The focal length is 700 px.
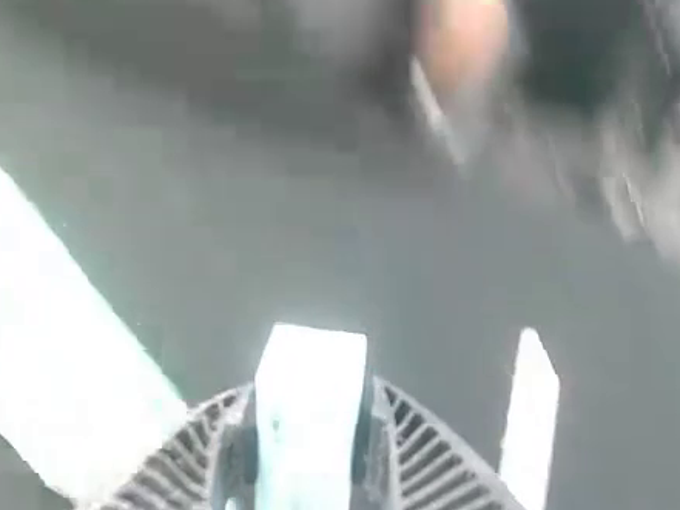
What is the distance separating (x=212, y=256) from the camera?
404mm

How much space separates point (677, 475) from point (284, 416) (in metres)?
0.30

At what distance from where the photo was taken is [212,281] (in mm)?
394

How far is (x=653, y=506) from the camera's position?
0.34 meters

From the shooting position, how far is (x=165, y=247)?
406 mm

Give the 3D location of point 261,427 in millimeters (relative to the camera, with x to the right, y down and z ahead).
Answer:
(-14, 31, 124)

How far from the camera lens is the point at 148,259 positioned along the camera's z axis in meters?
0.40

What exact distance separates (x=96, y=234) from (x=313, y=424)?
317 millimetres

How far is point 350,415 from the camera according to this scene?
12.3cm

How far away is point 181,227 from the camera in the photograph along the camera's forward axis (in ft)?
1.36

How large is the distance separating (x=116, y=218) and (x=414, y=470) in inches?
13.63

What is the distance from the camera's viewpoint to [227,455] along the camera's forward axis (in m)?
0.11

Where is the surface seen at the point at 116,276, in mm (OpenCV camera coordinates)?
(-124, 12, 391)

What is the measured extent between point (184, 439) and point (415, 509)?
0.131ft

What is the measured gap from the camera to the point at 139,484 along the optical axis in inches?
3.90

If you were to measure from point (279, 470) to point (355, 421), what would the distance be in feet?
0.06

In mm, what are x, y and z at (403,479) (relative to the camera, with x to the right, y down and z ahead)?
(9, 33, 103)
